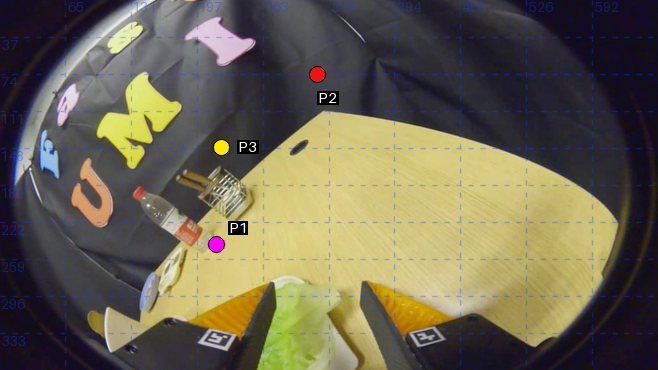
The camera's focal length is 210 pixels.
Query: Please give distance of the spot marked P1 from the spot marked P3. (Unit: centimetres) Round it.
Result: 45
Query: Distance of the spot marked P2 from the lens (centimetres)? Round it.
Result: 68
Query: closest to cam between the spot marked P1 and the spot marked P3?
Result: spot marked P1
